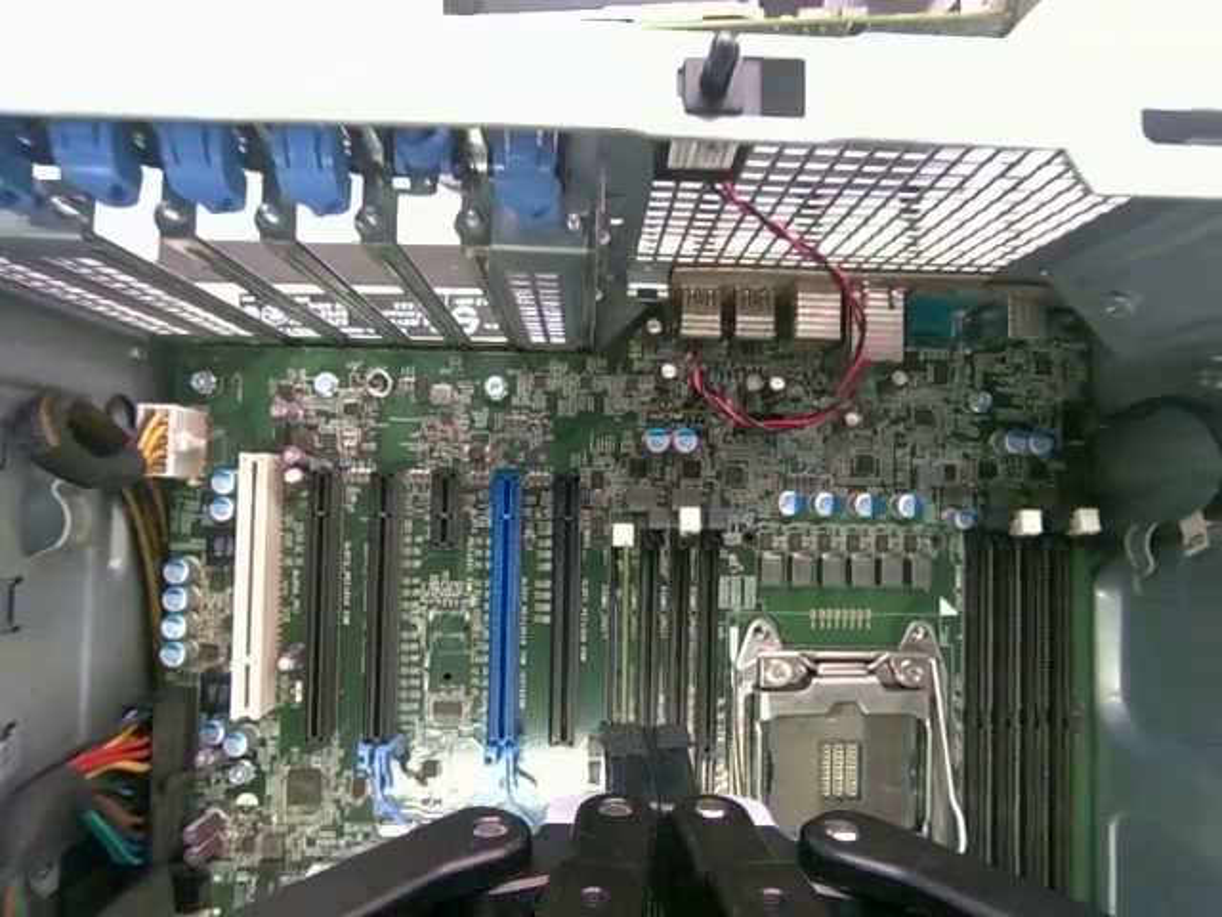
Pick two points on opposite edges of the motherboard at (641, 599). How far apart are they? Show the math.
Actual size ~ 30.7 cm
Opposite edges: (176, 616), (1073, 585)
Size in pixels = sqrt((1073 - 176)**2 + (616 - 585)**2) = 898 px
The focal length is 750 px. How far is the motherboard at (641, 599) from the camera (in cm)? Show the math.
Depth = focal length * actual size / size in pixels = 750 * 30.7 / 898 = 25.6 cm
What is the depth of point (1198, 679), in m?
0.22
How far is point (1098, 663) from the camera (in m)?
0.26
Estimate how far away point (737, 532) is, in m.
0.26
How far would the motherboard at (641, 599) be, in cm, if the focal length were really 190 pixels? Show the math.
Depth = focal length * actual size / size in pixels = 190 * 30.7 / 898 = 6.5 cm
